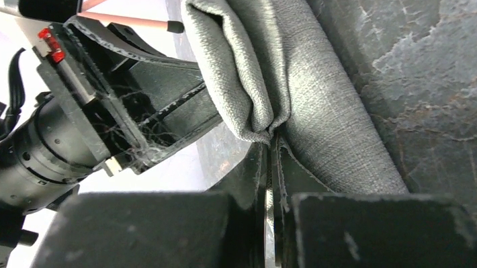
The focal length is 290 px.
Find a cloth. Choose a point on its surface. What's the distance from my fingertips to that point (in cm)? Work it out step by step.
Where the fingertips would meet: pixel (270, 140), depth ≈ 15.0 cm
Cloth: pixel (259, 80), depth ≈ 12.2 cm
Forward = object depth - fingertip depth = 12.2 - 15.0 = -2.8 cm
Right of the fingertips ≈ -0.4 cm
Down from the fingertips ≈ -2.8 cm
Distance = √(forward² + right² + down²) = √((-2.8)² + (-0.4)² + (-2.8)²) = 4.0 cm
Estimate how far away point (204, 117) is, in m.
0.179
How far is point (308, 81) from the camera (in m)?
0.120
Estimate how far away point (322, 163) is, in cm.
11.7
